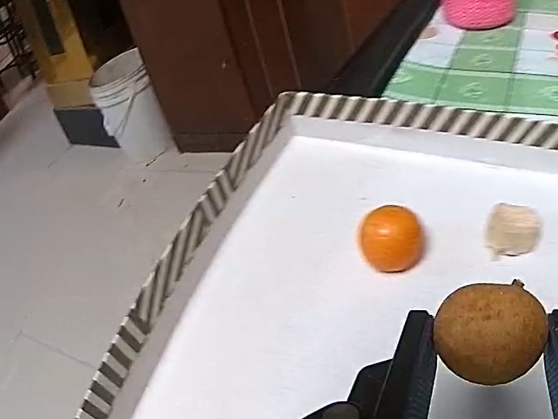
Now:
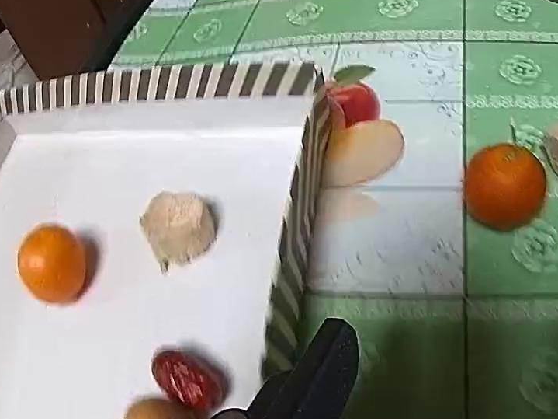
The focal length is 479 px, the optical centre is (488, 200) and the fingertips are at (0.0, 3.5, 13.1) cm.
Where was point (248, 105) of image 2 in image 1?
[554, 153]
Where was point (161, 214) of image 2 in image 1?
[504, 216]
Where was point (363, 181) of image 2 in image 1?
out of view
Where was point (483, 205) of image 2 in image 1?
out of view
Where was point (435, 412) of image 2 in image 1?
out of view
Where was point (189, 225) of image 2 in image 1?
[533, 227]
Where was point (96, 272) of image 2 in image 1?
[426, 252]
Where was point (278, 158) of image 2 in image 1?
out of view
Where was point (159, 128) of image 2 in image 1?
[463, 158]
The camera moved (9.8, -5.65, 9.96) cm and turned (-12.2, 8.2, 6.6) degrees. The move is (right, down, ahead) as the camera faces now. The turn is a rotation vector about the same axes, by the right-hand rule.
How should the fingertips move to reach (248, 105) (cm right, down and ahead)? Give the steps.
Same point in image 1: (554, 153)
Lens distortion: too large to triangulate
Depth ≈ 19.2 cm
Right of the camera ≈ -10.7 cm
Down from the camera ≈ -4.2 cm
Offset = (right, down, depth) - fingertips = (-10.7, -4.2, 19.2) - (0.0, 3.5, 13.1) = (-10.7, -7.7, 6.1) cm
Is that point where the fingertips would close? no
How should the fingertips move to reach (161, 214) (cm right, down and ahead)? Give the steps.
Same point in image 1: (504, 216)
Lens distortion: too large to triangulate
Depth ≈ 15.5 cm
Right of the camera ≈ -12.7 cm
Down from the camera ≈ 0.5 cm
Offset = (right, down, depth) - fingertips = (-12.7, 0.5, 15.5) - (0.0, 3.5, 13.1) = (-12.7, -3.0, 2.4) cm
Is that point where the fingertips would close? no
